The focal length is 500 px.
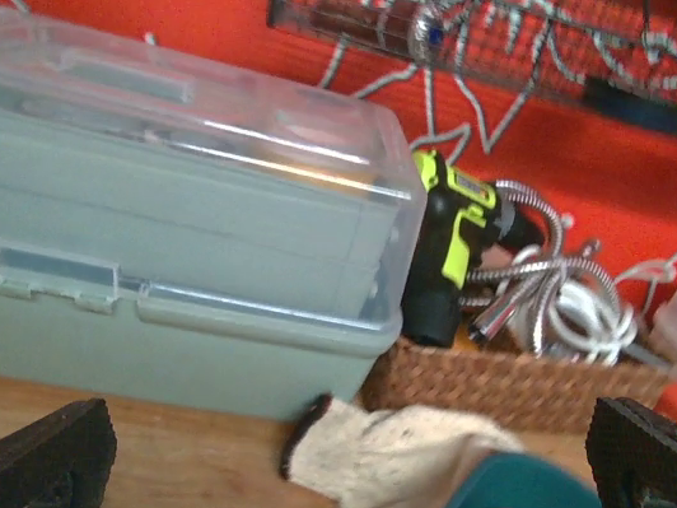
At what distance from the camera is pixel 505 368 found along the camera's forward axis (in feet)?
1.26

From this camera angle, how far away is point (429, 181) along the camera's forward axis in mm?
440

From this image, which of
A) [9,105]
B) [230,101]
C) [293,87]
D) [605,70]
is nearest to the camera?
[9,105]

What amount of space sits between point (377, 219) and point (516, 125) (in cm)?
28.5

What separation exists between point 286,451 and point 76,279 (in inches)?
7.01

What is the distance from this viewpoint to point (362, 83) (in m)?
0.48

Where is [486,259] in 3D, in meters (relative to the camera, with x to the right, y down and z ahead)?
(0.142, 0.005, 0.473)

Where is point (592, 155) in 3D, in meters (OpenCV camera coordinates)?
(0.270, -0.104, 0.519)

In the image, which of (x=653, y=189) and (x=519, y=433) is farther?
(x=653, y=189)

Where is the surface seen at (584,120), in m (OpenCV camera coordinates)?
(0.253, -0.137, 0.501)

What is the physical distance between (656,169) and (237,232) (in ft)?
1.55

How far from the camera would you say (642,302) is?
607 millimetres

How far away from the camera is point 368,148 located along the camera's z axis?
32.5 cm

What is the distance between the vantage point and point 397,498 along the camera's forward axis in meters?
0.34

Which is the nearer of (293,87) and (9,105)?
(9,105)

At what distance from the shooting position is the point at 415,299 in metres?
0.39

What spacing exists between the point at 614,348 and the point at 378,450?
0.765 ft

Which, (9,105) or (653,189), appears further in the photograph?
(653,189)

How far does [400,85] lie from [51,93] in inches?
12.54

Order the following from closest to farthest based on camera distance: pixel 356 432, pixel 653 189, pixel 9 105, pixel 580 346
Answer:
pixel 9 105
pixel 356 432
pixel 580 346
pixel 653 189

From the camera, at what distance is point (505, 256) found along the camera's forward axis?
1.546ft

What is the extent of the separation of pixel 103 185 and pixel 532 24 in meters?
0.41

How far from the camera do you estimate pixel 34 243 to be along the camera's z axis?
0.29m
